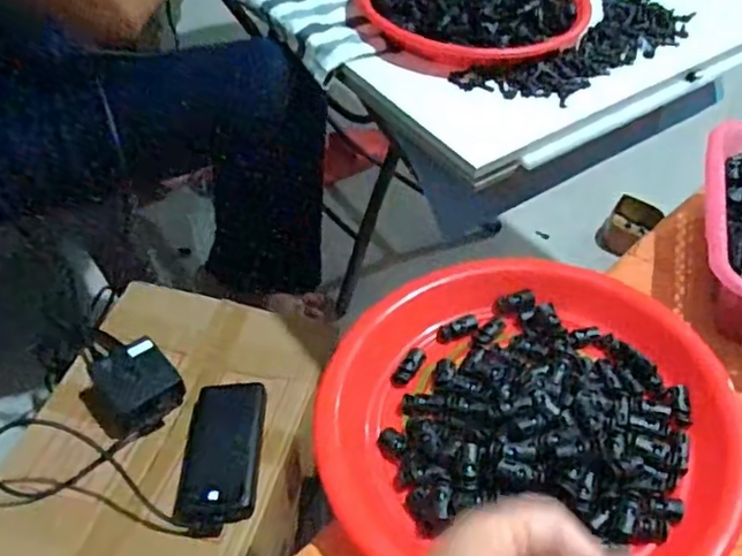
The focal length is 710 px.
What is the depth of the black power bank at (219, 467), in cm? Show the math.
Endpoints: (236, 383), (209, 533)
Real size ≈ 16.3 cm
Size in pixels = √((236 − 209)² + (533 − 383)²) = 152 px
Depth = focal length × real size ÷ size in pixels = 710 × 16.3 ÷ 152 = 76.1 cm
